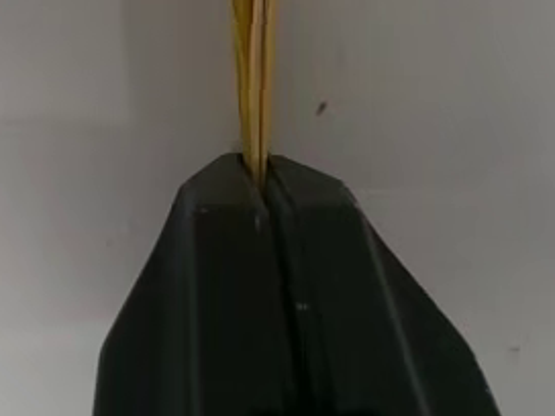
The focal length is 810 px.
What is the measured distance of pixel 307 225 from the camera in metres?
0.076

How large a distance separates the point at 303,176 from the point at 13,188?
0.150ft

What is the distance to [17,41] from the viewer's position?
103mm

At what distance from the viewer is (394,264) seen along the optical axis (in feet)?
0.251

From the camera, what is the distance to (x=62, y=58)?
0.342 ft

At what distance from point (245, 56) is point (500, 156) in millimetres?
39

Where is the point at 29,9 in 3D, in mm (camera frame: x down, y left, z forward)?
(-26, 33, 102)

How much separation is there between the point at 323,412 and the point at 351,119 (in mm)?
54

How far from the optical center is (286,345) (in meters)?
0.067

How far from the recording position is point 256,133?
10.4cm

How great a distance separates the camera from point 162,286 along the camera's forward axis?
0.070 m

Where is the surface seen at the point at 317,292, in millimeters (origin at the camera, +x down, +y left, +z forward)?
(7, -3, 70)

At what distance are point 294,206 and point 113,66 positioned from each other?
40mm

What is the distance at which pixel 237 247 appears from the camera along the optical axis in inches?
2.91

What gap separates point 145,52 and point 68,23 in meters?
0.011

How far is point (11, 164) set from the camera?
10.9 centimetres

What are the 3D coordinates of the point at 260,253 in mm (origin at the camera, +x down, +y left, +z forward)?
(4, 2, 74)
